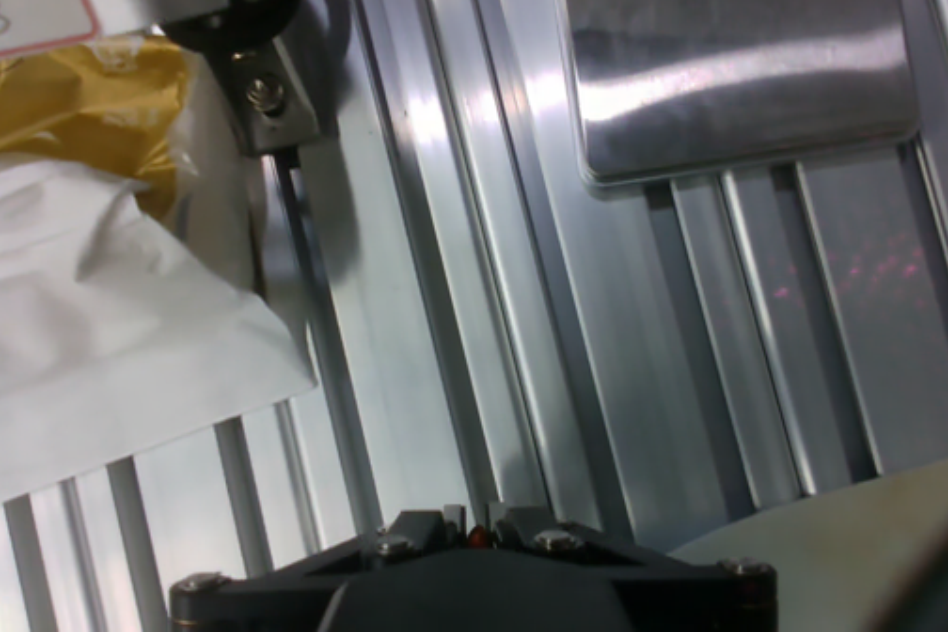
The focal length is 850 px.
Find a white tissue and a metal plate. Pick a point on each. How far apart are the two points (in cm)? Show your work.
White tissue: pixel (76, 348), depth ≈ 27.5 cm
Metal plate: pixel (743, 68), depth ≈ 25.6 cm
Offset in the image plane ≈ 22.6 cm
Depth offset = 27.5 − 25.6 = 1.9 cm
Distance = √(offset in the image plane² + depth offset²) = √(22.6² + 1.9²) = 22.7 cm
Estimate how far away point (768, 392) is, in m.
0.269
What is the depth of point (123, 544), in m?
0.288
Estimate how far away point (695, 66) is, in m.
0.257
